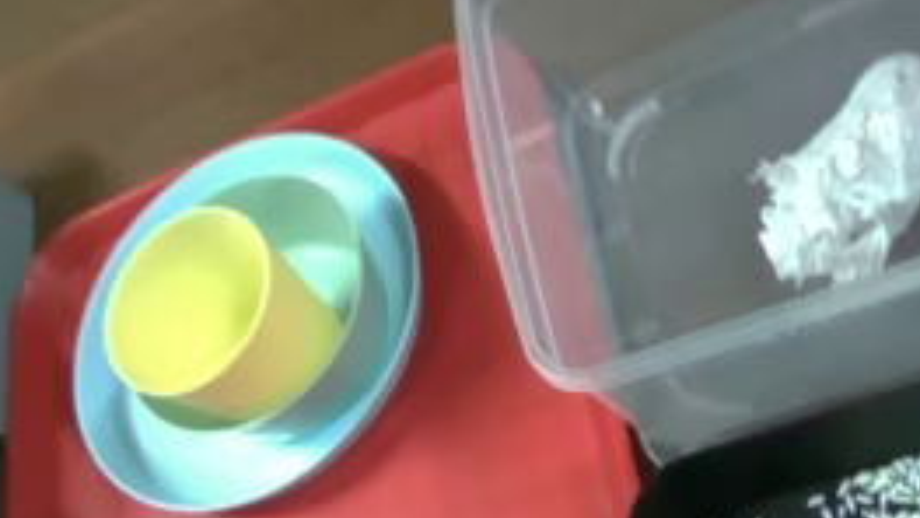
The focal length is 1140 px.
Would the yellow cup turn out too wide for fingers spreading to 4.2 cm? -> yes
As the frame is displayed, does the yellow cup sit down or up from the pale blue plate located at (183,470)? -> up
